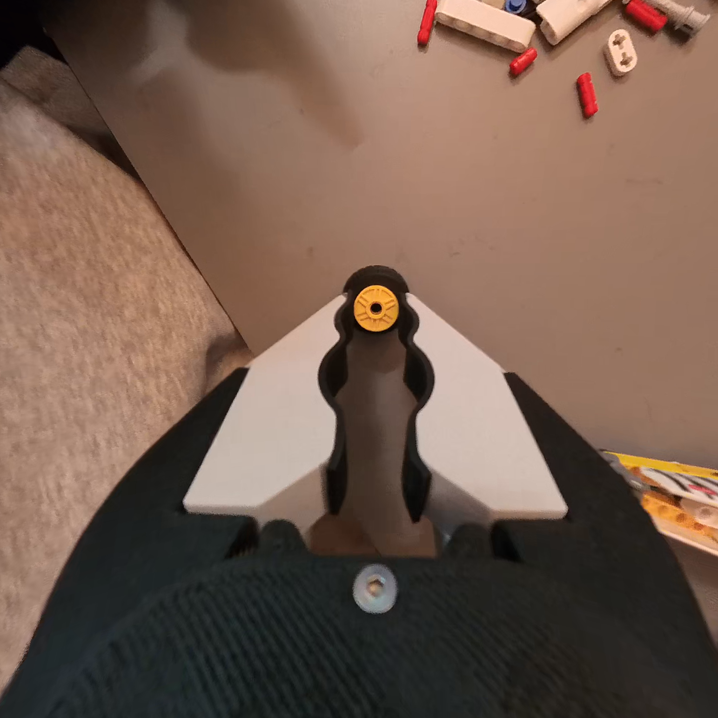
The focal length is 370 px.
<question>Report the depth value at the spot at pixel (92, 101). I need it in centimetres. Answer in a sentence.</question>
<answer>The depth of the spot at pixel (92, 101) is 17.2 centimetres.</answer>
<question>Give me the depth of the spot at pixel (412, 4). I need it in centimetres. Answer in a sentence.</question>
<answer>From where the picture was taken, the spot at pixel (412, 4) is about 14.1 centimetres away.</answer>
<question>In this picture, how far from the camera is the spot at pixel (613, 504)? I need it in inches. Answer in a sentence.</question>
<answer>Along the camera's viewing axis, the spot at pixel (613, 504) is 2.5 inches out.</answer>
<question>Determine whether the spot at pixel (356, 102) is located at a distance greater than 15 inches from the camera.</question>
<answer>No.</answer>
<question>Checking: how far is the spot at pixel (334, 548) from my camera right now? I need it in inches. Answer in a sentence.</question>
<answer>Relative to the camera, the spot at pixel (334, 548) sits at a depth of 8.7 inches.</answer>
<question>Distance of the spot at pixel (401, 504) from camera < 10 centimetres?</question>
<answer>No.</answer>
